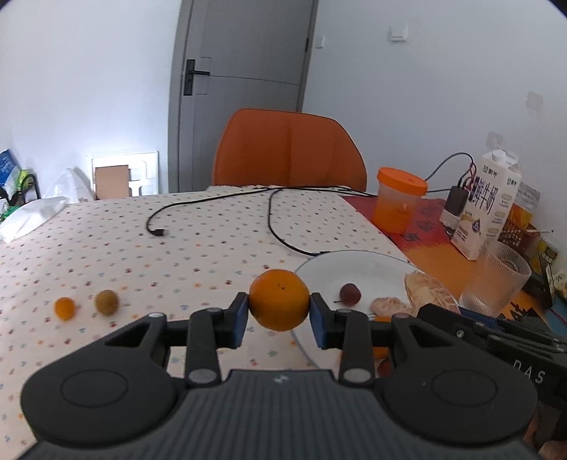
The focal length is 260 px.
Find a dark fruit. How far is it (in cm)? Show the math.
Location: (349, 294)
Edges: (341, 287), (358, 302)
Size in the image = √((358 - 341)² + (302 - 287)²) = 23 px
Real size ≈ 2.5 cm
Distance = focal length · real size / size in the image = 260 · 2.5 / 23 = 28.3 cm
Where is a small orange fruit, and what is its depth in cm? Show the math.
Location: (278, 297)
Edges: (278, 269), (278, 331)
Size in the image = 331 - 269 = 62 px
Real size ≈ 3.4 cm
Distance = focal length · real size / size in the image = 260 · 3.4 / 62 = 14.3 cm
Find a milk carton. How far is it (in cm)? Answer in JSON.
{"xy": [499, 174], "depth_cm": 34.9}
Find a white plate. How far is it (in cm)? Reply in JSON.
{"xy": [379, 275], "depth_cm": 31.9}
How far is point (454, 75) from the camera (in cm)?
65.2
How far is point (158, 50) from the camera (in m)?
1.161
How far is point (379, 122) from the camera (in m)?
1.068
